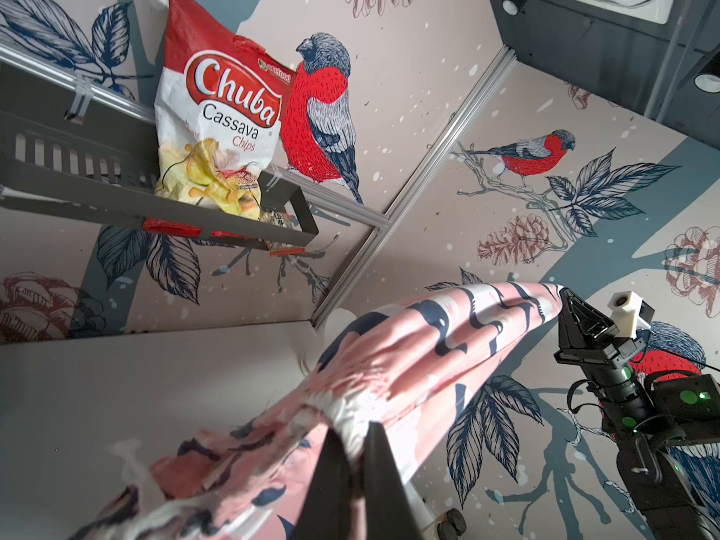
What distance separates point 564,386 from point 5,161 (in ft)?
3.015

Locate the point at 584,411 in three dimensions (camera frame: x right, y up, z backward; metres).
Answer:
(0.480, -0.281, -0.644)

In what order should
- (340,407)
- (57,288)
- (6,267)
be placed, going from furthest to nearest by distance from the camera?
(57,288)
(6,267)
(340,407)

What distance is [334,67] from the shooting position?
54.9cm

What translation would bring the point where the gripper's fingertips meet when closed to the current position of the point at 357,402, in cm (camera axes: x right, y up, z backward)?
(-0.2, 1.4, 1.0)

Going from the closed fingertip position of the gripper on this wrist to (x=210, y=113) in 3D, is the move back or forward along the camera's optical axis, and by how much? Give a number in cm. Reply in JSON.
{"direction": "forward", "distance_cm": 26.9}

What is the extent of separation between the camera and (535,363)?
0.701m

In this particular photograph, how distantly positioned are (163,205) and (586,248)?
0.781m

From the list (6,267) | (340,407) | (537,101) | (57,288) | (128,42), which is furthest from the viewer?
(537,101)

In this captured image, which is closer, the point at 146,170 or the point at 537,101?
the point at 146,170

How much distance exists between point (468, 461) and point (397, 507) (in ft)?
2.871

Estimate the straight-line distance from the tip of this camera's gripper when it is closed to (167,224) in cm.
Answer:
38.6

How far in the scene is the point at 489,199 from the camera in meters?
0.768

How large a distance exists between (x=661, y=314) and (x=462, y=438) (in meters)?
0.504

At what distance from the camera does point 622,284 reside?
61.4 cm

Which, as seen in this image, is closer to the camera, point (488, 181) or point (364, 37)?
point (364, 37)

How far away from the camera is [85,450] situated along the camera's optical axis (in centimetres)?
45.2

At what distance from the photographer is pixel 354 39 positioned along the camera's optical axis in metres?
0.534

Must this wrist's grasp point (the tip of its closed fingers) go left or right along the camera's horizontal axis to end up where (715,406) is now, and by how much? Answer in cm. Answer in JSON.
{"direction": "right", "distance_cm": 42.7}

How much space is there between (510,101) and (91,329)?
40.96 inches

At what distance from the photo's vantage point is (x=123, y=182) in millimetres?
387

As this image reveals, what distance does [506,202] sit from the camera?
2.443 feet

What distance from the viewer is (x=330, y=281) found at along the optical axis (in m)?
1.040

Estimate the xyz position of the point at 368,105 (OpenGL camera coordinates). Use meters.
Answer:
(0.019, 0.331, -0.640)

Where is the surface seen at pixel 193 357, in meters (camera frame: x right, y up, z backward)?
(-0.365, -0.180, -0.669)

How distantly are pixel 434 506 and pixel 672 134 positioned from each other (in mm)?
974

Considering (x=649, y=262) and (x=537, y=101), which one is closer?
(x=649, y=262)
